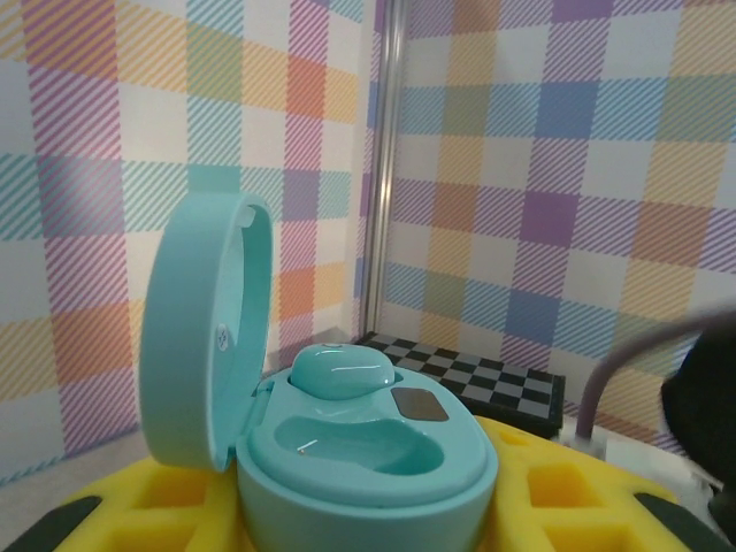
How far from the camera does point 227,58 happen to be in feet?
2.028

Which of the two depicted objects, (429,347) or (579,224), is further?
(429,347)

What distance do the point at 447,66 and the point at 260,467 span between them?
894 millimetres

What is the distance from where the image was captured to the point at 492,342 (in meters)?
0.856

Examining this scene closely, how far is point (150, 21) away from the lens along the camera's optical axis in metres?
0.529

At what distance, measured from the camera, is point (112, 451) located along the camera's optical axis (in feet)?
1.779

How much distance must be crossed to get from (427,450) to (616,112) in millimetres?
775

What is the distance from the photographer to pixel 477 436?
0.069 metres

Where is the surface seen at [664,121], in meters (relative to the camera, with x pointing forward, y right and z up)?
(0.649, 0.439, 0.227)

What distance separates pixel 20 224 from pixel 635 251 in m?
0.814

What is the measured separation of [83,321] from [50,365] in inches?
2.32

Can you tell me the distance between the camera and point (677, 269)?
664 millimetres

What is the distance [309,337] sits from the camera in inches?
34.55

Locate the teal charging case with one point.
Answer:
(368, 466)

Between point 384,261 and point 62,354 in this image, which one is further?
point 384,261

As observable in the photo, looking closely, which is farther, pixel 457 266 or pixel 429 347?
pixel 457 266

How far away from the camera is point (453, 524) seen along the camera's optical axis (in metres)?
0.057

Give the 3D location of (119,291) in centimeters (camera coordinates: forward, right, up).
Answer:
(56.3, -30.4, -1.8)
